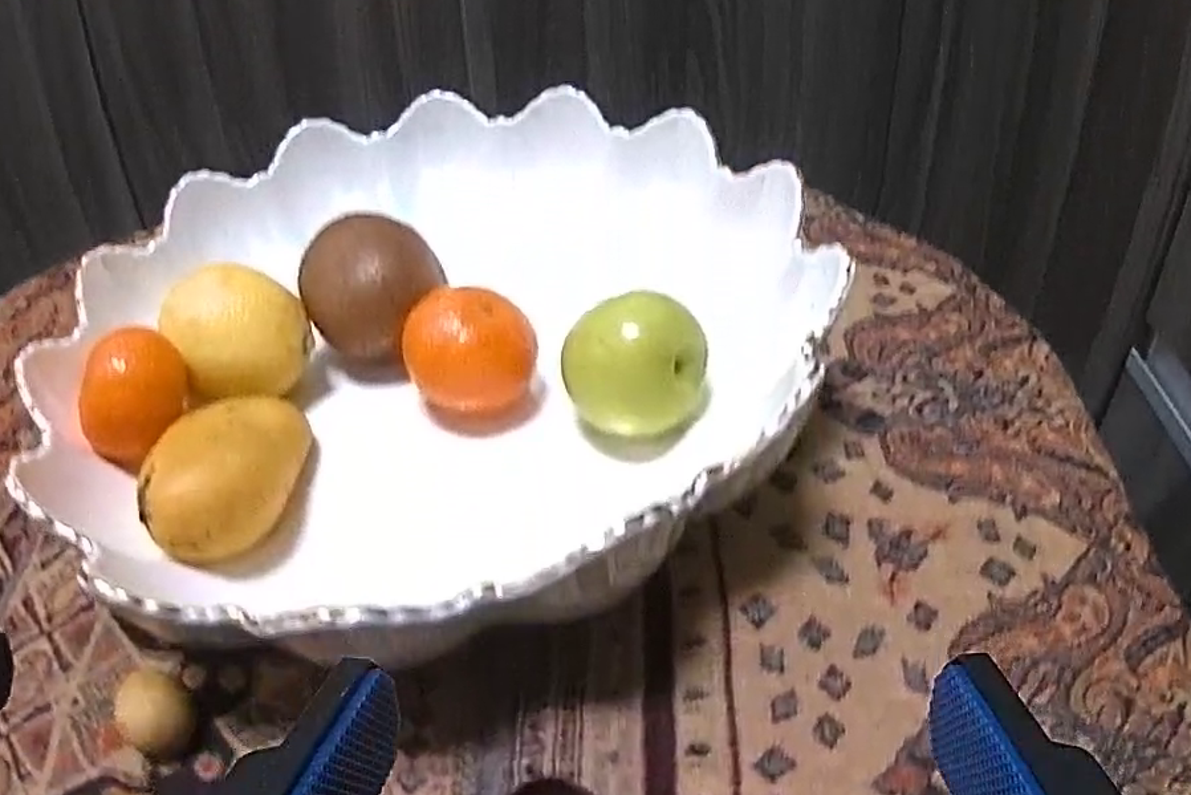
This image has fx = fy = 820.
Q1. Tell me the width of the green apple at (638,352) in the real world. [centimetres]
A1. About 4.6 centimetres.

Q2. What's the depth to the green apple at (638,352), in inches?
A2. About 10.0 inches.

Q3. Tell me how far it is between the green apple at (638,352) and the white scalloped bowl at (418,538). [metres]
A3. About 0.091 metres.

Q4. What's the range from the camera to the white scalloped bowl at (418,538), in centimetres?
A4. About 25.1 centimetres.

